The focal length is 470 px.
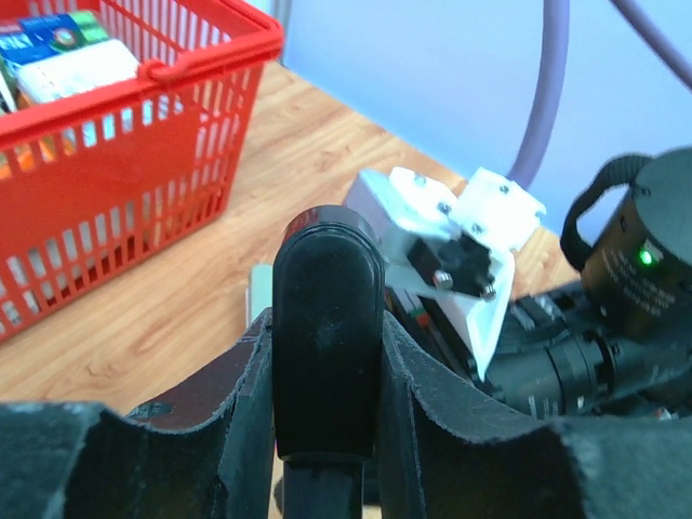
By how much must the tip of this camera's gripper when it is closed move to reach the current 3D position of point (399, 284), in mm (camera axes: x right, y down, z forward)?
(24, -10, 10)

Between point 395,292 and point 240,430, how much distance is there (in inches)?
5.23

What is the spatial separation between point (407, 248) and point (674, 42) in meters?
0.630

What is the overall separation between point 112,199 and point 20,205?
0.267 feet

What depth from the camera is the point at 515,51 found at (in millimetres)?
684

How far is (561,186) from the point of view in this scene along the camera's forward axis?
2.434 ft

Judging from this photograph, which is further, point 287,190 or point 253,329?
point 287,190

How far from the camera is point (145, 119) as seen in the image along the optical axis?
0.374 m

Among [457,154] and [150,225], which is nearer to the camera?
[150,225]

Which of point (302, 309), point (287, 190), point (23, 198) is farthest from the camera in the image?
point (287, 190)

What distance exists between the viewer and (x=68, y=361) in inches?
16.47

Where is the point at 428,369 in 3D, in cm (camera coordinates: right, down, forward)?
(1.7, 2.3, 9.7)

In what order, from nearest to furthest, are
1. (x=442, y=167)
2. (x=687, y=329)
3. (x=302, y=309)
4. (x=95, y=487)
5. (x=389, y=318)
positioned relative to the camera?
(x=95, y=487)
(x=302, y=309)
(x=389, y=318)
(x=687, y=329)
(x=442, y=167)

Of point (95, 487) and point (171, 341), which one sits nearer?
point (95, 487)

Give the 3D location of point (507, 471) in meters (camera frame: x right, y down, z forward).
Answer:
(0.016, 0.021, 0.047)

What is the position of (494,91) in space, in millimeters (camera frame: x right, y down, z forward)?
(228, -259, 728)

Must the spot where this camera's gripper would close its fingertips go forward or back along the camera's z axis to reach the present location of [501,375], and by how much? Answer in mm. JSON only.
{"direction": "forward", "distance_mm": 41}

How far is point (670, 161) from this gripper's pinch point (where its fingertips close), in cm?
13.0

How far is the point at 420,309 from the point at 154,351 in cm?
33.6

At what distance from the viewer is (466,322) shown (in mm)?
169

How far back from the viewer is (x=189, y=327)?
1.549 feet

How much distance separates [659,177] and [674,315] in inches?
1.88

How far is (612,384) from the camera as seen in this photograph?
0.199 m

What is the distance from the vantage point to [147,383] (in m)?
0.424

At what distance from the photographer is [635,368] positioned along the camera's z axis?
0.195 metres

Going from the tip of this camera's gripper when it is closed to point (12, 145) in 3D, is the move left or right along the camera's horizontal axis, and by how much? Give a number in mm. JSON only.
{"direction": "left", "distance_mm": 196}

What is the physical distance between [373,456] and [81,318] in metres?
0.421
